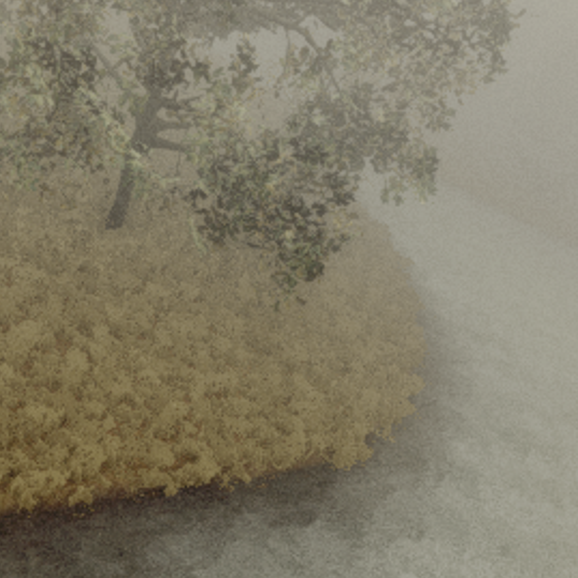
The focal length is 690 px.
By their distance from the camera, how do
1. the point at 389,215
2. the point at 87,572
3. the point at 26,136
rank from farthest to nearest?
1. the point at 389,215
2. the point at 26,136
3. the point at 87,572

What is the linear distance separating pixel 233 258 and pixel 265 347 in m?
4.50

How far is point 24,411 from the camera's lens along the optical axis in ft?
39.6

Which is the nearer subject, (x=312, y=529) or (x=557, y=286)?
(x=312, y=529)

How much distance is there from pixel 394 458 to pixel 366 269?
10986 mm

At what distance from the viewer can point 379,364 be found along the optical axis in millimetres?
20354

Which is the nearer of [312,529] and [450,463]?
[312,529]

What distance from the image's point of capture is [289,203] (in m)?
16.9

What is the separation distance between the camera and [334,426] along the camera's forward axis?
54.0ft

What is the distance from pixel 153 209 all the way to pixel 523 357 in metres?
15.9

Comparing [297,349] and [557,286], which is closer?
[297,349]

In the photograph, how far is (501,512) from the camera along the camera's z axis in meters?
17.3

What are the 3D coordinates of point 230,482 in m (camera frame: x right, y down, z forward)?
(-1.17, 3.97, 13.44)

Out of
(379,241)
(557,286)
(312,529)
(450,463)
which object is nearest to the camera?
(312,529)

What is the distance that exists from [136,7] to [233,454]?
9.55 meters

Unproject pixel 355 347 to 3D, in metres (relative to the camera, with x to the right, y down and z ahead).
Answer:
(1.91, 1.80, 19.75)

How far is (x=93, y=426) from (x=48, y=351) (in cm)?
269

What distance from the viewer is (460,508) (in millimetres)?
16581

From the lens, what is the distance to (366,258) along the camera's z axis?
2706cm

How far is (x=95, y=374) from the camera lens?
13.8 meters

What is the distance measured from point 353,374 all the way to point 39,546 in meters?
10.9

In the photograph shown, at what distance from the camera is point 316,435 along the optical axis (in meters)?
15.4
